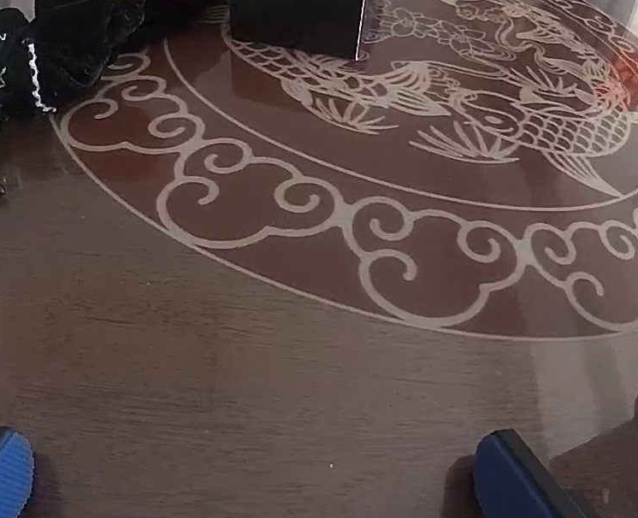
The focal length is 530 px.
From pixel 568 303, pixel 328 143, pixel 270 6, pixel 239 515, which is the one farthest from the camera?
pixel 270 6

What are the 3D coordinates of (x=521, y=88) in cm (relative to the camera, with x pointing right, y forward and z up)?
(9.4, 22.2, 7.8)

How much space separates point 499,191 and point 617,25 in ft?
0.804

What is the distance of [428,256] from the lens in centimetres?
15.4

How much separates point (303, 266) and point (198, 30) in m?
0.142

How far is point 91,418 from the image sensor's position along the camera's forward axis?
0.113 m

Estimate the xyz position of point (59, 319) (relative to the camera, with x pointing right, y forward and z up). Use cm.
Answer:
(-6.9, 12.8, -1.6)

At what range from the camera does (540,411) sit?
0.416 ft

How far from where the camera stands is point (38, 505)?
0.321 ft

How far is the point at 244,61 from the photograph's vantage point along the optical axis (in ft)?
0.689

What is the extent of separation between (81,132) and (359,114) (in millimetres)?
103

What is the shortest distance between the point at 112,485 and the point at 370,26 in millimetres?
215

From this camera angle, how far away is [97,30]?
15.8 centimetres

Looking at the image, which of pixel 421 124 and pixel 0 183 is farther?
pixel 421 124

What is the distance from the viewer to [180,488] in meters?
0.106

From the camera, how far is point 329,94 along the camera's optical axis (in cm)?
19.9

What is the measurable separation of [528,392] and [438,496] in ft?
0.126

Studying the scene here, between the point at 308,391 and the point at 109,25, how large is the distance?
138 millimetres

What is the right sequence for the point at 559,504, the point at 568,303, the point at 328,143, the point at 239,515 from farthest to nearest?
the point at 328,143 > the point at 568,303 > the point at 239,515 > the point at 559,504

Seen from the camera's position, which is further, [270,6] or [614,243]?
[270,6]

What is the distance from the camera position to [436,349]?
5.32 inches

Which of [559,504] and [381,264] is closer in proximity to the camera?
[559,504]

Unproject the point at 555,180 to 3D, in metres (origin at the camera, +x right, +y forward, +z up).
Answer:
(0.090, 0.184, 0.030)
